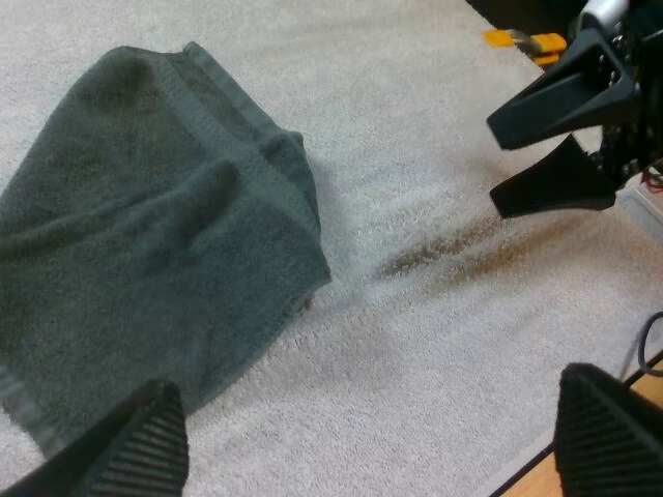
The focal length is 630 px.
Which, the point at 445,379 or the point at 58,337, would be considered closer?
the point at 58,337

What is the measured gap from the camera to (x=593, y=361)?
18.69 inches

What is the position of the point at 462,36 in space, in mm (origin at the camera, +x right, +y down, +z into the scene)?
(134, -254, 724)

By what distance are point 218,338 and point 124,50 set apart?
29.6cm

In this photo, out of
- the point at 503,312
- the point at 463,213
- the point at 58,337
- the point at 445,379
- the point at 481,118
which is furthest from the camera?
the point at 481,118

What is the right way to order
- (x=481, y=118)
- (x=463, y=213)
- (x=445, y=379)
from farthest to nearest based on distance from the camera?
(x=481, y=118)
(x=463, y=213)
(x=445, y=379)

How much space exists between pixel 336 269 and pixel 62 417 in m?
0.20

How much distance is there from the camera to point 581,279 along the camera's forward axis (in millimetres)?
527

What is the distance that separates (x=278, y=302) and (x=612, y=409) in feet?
1.15

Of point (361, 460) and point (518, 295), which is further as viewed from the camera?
point (518, 295)

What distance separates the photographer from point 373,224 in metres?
0.50

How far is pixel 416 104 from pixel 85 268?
353 millimetres

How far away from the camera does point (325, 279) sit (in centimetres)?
44.5

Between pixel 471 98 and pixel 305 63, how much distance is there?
17.4cm

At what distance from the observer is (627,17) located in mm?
332

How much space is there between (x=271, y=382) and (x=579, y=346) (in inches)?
9.44

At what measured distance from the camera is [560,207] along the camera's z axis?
1.323ft

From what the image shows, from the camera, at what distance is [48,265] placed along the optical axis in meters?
0.40

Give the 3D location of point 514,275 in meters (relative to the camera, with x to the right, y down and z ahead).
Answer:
(0.136, 0.013, 0.507)

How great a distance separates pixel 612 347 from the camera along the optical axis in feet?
1.61

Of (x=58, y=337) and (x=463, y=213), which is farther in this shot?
(x=463, y=213)

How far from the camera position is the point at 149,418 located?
87 mm

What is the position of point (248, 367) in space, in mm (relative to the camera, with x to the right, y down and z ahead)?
(-61, 67, 394)
